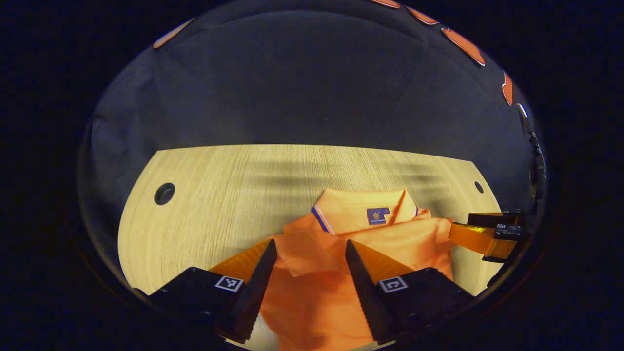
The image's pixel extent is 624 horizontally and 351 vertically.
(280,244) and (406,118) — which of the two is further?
(406,118)

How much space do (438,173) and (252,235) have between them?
43.8cm

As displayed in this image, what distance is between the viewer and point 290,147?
311mm

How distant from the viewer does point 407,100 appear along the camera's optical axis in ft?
0.686

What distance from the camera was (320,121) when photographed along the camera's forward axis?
0.864ft

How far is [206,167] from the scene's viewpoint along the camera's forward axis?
25.5cm

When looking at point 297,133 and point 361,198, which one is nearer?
point 361,198

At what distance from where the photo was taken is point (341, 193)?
23.1 centimetres

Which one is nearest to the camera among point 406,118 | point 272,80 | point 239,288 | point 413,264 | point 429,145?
point 239,288

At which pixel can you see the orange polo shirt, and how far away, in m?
(336, 253), 0.158 m

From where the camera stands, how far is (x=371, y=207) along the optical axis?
220 millimetres

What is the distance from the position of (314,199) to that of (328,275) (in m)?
0.125

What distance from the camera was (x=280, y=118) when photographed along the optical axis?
0.254m

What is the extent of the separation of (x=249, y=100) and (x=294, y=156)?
147 millimetres

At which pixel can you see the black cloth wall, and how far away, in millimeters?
(312,87), 205 millimeters

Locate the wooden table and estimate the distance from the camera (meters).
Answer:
(219, 195), 0.219 meters

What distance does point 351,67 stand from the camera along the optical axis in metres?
0.173

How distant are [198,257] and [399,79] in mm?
428

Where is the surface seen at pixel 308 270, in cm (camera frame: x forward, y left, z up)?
(14.2, 0.5, -11.1)

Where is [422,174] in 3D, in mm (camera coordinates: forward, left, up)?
(298, -256, 16)
